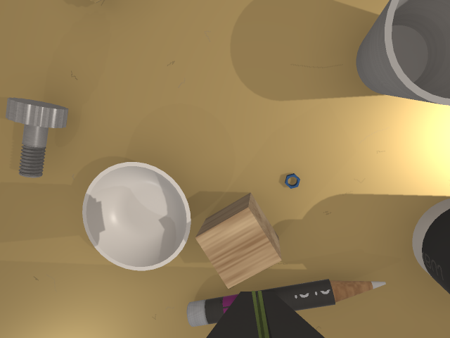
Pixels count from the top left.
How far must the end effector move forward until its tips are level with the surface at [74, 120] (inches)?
6.1 in
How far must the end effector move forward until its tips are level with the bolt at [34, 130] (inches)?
5.2 in
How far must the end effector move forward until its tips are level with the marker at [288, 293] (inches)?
4.4 in
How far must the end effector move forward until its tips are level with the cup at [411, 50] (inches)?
5.1 in
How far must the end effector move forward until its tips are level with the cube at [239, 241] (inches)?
3.7 in
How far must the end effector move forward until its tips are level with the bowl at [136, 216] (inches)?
5.5 in
